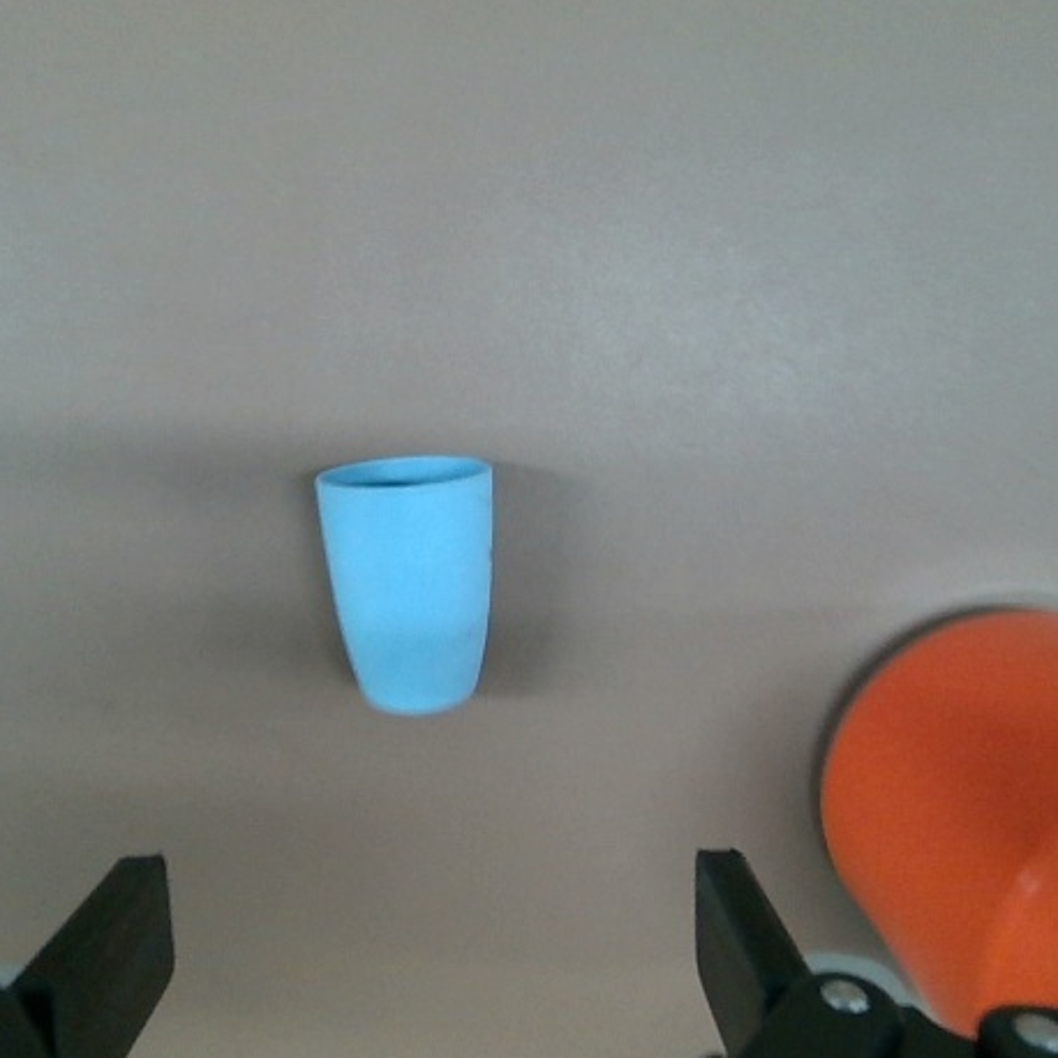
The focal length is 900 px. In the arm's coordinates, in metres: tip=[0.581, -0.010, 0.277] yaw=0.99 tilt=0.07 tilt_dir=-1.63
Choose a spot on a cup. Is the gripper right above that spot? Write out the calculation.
Cup: pixel (407, 520)
Spot straight below the gripper: (500, 580)
Error right in the image ≈ -0.035 m
Error up in the image ≈ 0.037 m
Image right, in the arm's axes = (cos(yaw), sin(yaw)) = (cos(0.99), sin(0.99)) = (0.549, 0.836)
Image up, in the arm's axes = (-sin(yaw), cos(yaw)) = (-0.836, 0.549)
Move = error right · image right + error up · image up = -0.035 · (0.549, 0.836) + 0.037 · (-0.836, 0.549) = (-0.050, -0.009) m
Goal = tip + move = (0.581, -0.010) + (-0.050, -0.009) = (0.531, -0.019) m
Distance to move = √((-0.050)² + (-0.009)²) = 0.051 m
Lined up (within 0.02 m)? 0.051 ≥ 0.02, so no
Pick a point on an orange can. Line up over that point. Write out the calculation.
Orange can: pixel (1024, 775)
Spot straight below the gripper: (500, 580)
Error right in the image ≈ 0.185 m
Error up in the image ≈ -0.043 m
Image right, in the arm's axes = (cos(yaw), sin(yaw)) = (cos(0.99), sin(0.99)) = (0.549, 0.836)
Image up, in the arm's axes = (-sin(yaw), cos(yaw)) = (-0.836, 0.549)
Move = error right · image right + error up · image up = 0.185 · (0.549, 0.836) + (-0.043) · (-0.836, 0.549) = (0.138, 0.131) m
Goal = tip + move = (0.581, -0.010) + (0.138, 0.131) = (0.719, 0.121) m
Distance to move = √(0.138² + 0.131²) = 0.190 m
Already lined up (within 0.02 m)? 0.190 ≥ 0.02, so no
